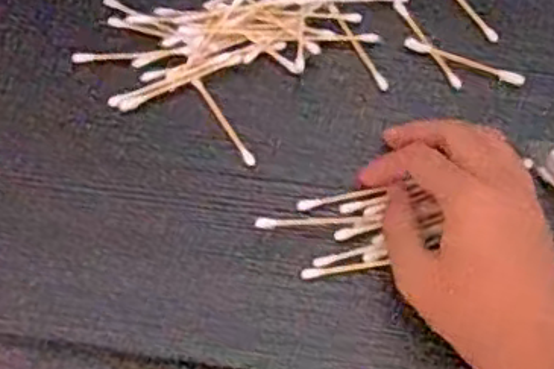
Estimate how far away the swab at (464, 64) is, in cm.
49.3
